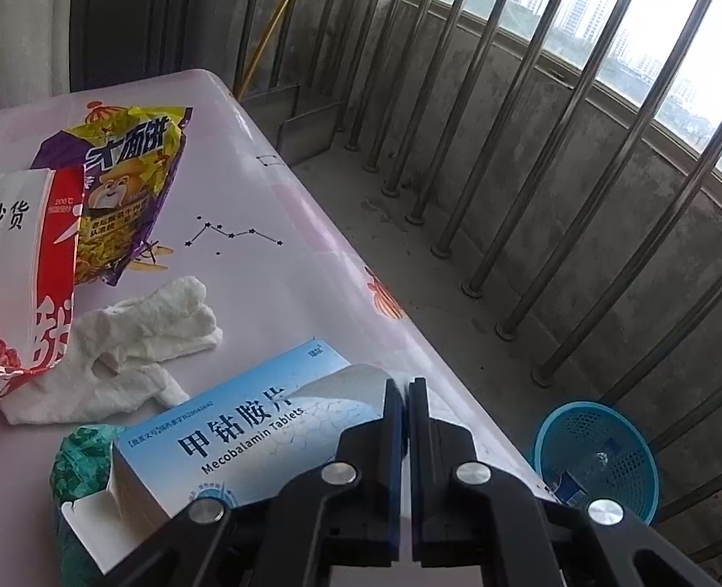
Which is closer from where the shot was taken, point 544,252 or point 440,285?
point 544,252

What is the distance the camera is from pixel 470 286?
1.087 m

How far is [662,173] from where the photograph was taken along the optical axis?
2.132ft

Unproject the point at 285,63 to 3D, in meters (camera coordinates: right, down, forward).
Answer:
(-0.326, -0.929, 1.524)

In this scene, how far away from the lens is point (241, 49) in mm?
1373

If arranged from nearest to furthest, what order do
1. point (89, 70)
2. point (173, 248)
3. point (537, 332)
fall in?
point (173, 248) < point (89, 70) < point (537, 332)

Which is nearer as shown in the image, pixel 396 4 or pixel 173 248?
pixel 173 248

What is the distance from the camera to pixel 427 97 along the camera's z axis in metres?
1.139

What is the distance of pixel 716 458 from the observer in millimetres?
623

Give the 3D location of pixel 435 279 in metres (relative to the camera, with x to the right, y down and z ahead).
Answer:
(0.197, -0.039, 1.109)

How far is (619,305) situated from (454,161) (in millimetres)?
592

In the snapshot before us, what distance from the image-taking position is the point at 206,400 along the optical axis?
0.558ft

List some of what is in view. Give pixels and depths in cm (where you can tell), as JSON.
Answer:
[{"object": "yellow-purple snack bag", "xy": [129, 188], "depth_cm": 28.8}, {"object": "pink table", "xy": [281, 209], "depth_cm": 36.3}, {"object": "blue mesh basket", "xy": [600, 459]}, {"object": "green wrapper", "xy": [74, 470], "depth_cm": 13.1}, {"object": "blue medicine box", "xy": [240, 436], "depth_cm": 16.2}, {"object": "metal balcony railing", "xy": [632, 144], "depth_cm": 63.4}]

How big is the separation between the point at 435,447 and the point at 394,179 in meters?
1.315

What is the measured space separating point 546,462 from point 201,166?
0.702 metres

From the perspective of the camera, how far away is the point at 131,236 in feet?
0.797

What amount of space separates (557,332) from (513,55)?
0.690m

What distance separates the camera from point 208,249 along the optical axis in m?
0.310
